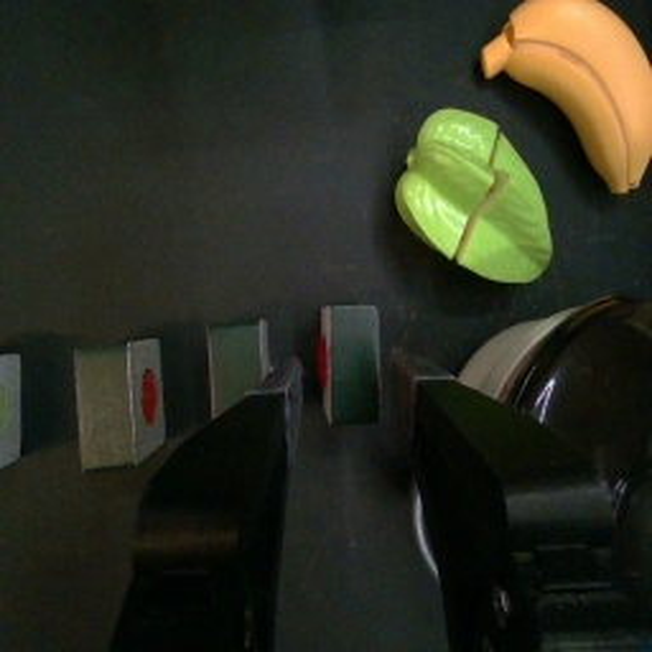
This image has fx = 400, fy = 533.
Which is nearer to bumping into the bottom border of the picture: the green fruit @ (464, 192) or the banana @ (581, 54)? the green fruit
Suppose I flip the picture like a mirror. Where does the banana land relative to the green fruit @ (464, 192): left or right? left
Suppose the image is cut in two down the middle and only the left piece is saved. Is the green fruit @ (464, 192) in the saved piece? no
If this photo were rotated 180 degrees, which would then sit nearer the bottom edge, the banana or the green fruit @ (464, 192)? the banana
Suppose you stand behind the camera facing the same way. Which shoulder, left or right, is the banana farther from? left
